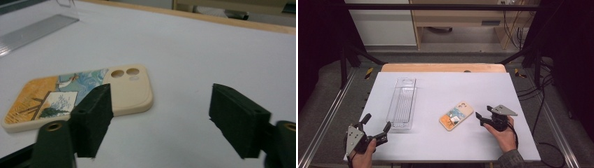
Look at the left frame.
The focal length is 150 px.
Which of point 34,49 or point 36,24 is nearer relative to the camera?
point 34,49

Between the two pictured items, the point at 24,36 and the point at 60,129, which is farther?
the point at 24,36

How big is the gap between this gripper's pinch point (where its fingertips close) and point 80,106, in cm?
5.7

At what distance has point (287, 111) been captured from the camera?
0.167 meters

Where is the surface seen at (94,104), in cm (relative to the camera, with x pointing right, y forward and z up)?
(-2.6, 7.5, -1.0)

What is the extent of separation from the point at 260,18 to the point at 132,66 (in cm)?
181.7

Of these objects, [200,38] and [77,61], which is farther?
[200,38]

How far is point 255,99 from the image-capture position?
0.183 meters

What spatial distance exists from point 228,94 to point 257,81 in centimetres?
15.9

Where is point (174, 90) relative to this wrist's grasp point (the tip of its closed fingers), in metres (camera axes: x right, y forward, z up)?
(0.026, 0.088, 0.001)

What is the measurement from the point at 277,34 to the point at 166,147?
31.9 cm

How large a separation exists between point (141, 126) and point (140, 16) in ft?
1.032

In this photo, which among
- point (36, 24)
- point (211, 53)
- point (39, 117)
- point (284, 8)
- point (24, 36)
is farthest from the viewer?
point (284, 8)

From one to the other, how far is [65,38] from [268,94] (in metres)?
0.372

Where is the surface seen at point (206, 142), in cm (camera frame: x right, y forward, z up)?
(5.9, 14.8, -5.7)

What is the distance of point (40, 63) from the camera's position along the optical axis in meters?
0.259

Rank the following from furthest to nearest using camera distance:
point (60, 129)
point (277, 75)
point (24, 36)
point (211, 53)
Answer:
point (24, 36)
point (211, 53)
point (277, 75)
point (60, 129)

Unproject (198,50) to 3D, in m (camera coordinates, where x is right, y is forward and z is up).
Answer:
(0.089, 0.264, 0.059)

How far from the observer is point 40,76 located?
0.232m

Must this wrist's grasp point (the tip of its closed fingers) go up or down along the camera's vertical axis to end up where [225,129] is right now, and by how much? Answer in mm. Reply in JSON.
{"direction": "down", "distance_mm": 17}

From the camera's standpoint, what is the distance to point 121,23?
36.1 cm

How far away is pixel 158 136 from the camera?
15.4 cm

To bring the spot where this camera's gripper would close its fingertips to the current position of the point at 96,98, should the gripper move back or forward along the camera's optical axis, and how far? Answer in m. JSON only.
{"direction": "back", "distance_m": 0.031}

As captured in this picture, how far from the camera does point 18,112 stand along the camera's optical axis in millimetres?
169

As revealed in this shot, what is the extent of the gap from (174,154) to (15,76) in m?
0.263

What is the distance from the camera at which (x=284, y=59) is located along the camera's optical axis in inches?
9.25

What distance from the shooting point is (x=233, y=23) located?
1.234ft
